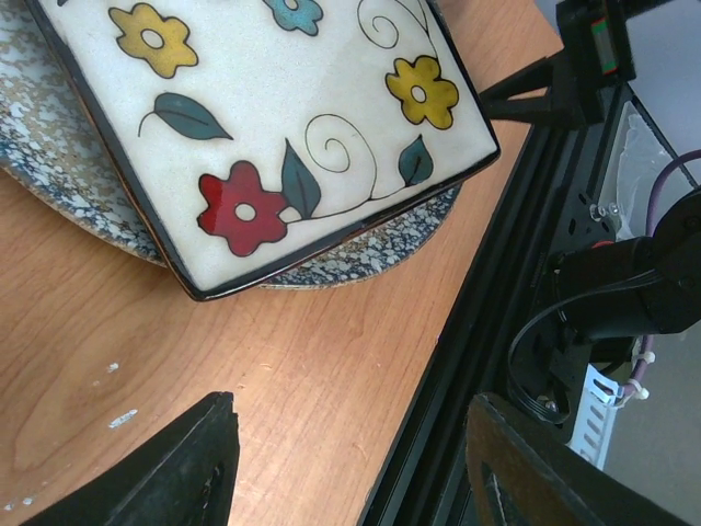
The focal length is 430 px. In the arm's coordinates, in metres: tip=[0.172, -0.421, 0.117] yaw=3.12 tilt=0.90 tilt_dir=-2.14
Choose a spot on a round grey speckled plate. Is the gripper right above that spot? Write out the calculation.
Round grey speckled plate: at (52, 152)
Spot straight below the gripper: (218, 409)
Offset right in the image: about -0.074 m
Offset up in the image: about 0.090 m
Image right, in the arm's axes = (cos(yaw), sin(yaw)) = (cos(3.12), sin(3.12)) = (-1.000, 0.022)
Image up, in the arm's axes = (-sin(yaw), cos(yaw)) = (-0.022, -1.000)
Move = offset right * image right + offset up * image up = -0.074 * (-1.000, 0.022) + 0.090 * (-0.022, -1.000) = (0.072, -0.092) m
New position = tip + move = (0.172, -0.421) + (0.072, -0.092) = (0.244, -0.513) m
Length of the move = sqrt(0.072^2 + (-0.092)^2) = 0.117 m
Lined up (within 0.02 m)? 0.117 >= 0.02, so no
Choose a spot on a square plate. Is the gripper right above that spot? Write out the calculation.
Square plate: at (268, 128)
Spot straight below the gripper: (218, 409)
Offset right in the image: about 0.004 m
Offset up in the image: about 0.123 m
Image right, in the arm's axes = (cos(yaw), sin(yaw)) = (cos(3.12), sin(3.12)) = (-1.000, 0.022)
Image up, in the arm's axes = (-sin(yaw), cos(yaw)) = (-0.022, -1.000)
Move = offset right * image right + offset up * image up = 0.004 * (-1.000, 0.022) + 0.123 * (-0.022, -1.000) = (-0.007, -0.123) m
New position = tip + move = (0.172, -0.421) + (-0.007, -0.123) = (0.165, -0.544) m
Length of the move = sqrt((-0.007)^2 + (-0.123)^2) = 0.123 m
Lined up (within 0.02 m)? 0.123 >= 0.02, so no
